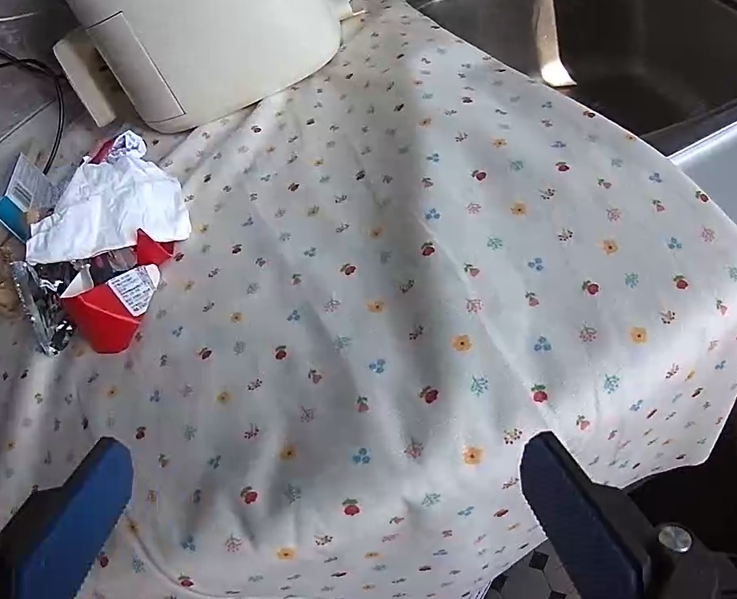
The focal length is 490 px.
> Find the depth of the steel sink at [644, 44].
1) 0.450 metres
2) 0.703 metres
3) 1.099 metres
1
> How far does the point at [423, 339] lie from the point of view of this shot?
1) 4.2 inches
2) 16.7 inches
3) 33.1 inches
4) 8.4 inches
4
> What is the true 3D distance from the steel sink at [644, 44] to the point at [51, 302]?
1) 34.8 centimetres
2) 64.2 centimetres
2
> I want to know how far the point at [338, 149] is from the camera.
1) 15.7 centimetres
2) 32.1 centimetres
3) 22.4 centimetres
2
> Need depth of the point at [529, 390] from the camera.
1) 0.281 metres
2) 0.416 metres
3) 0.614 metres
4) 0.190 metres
4
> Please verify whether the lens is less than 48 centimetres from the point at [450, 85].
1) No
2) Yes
2
